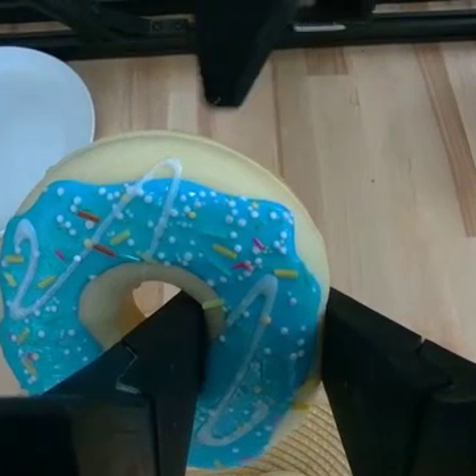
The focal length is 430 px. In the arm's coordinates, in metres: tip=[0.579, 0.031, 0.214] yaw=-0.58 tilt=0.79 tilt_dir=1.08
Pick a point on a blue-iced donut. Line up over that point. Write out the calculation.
Blue-iced donut: pixel (261, 317)
Going straight down, the gripper lands at: (267, 309)
Error right in the picture: about -0.001 m
Error up in the picture: about -0.007 m
Picture right, in the arm's axes = (cos(yaw), sin(yaw)) = (cos(-0.58), sin(-0.58)) = (0.836, -0.548)
Picture up, in the arm's axes = (-sin(yaw), cos(yaw)) = (0.548, 0.836)
Move = error right * picture right + error up * picture up = -0.001 * (0.836, -0.548) + (-0.007) * (0.548, 0.836) = (-0.005, -0.005) m
Goal = tip + move = (0.579, 0.031) + (-0.005, -0.005) = (0.574, 0.026) m
Distance to move = sqrt((-0.005)^2 + (-0.005)^2) = 0.007 m
Lined up to begin with (within 0.02 m)? 0.007 < 0.02, so yes
